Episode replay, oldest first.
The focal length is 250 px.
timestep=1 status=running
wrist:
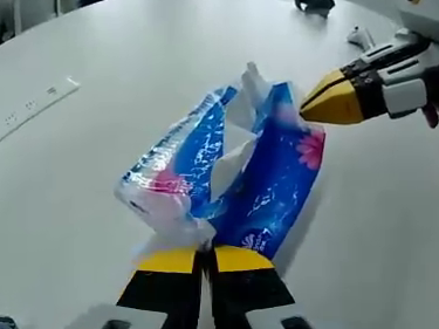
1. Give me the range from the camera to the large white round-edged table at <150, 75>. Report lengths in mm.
About 352 mm
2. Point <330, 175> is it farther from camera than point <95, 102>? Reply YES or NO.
NO
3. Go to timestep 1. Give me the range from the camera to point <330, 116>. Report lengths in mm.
About 168 mm
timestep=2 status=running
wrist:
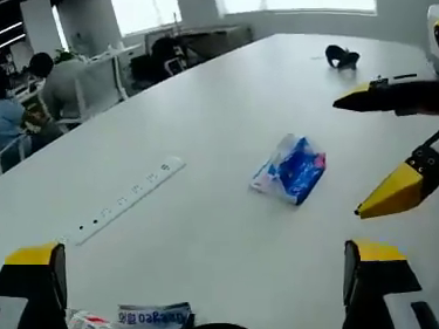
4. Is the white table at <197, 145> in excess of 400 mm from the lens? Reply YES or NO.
YES
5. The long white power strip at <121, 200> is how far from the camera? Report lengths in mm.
About 477 mm
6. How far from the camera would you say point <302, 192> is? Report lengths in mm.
About 398 mm
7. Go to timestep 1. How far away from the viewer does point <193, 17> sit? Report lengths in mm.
About 556 mm
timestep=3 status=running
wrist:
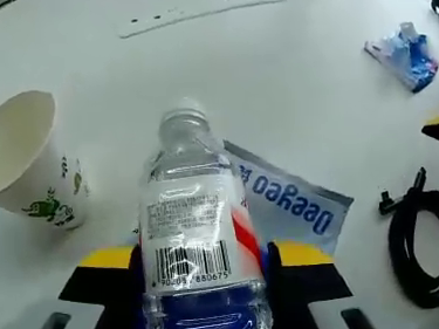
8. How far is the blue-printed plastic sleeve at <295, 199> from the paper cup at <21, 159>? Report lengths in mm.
About 183 mm
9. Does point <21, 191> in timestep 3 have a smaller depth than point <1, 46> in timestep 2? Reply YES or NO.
YES
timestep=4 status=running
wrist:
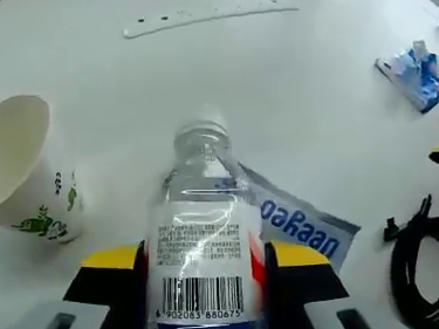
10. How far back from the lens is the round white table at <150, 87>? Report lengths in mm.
About 221 mm
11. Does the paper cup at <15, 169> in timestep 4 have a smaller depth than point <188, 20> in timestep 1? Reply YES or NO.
YES
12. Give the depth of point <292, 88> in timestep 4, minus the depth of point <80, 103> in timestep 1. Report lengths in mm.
-66 mm
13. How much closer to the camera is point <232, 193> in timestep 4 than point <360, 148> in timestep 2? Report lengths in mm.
370 mm
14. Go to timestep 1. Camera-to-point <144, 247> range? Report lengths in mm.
About 185 mm
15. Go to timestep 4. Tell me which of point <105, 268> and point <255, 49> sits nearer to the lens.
Point <105, 268>
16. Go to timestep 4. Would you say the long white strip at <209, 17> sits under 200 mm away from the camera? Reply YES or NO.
NO
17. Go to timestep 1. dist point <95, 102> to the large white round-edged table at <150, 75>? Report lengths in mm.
About 97 mm
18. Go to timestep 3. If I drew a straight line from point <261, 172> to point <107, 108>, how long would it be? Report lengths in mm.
About 153 mm
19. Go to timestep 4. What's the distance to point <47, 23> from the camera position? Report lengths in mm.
About 293 mm
